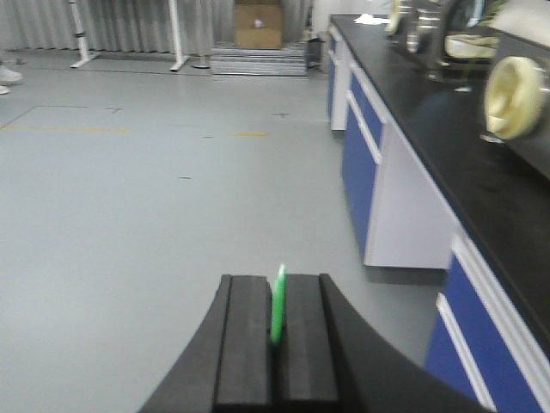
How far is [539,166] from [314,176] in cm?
167.5

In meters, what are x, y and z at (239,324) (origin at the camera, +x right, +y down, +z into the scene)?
(-0.008, 0.029, 0.093)

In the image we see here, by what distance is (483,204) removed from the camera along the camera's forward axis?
73.1cm

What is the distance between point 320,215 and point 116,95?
2.451 metres

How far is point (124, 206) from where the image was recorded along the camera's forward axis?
2.100 meters

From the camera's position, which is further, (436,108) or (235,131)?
(235,131)

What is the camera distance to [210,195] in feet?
7.283

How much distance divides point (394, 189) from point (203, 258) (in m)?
0.825

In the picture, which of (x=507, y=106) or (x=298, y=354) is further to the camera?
(x=507, y=106)

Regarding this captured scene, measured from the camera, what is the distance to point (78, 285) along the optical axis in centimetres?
161.2

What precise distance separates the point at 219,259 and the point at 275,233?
303mm

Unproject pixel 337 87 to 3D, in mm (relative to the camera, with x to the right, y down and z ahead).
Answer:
(397, -668, 2707)

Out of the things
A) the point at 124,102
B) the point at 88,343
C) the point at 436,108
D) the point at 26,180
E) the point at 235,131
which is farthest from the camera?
the point at 124,102

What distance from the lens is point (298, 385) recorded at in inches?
3.15

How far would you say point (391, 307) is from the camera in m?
1.545

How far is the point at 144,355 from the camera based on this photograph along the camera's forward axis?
134.3 cm

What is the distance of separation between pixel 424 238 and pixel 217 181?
1.206 metres

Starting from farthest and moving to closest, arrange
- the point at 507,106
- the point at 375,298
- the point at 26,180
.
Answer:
the point at 26,180, the point at 375,298, the point at 507,106

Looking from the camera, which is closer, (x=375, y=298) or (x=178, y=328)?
(x=178, y=328)

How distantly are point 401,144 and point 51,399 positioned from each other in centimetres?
128.7

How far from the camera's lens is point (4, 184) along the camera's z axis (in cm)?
226.6

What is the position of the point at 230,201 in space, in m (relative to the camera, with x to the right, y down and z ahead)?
(-0.227, 0.050, 2.173)

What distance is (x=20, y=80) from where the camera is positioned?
3843 millimetres
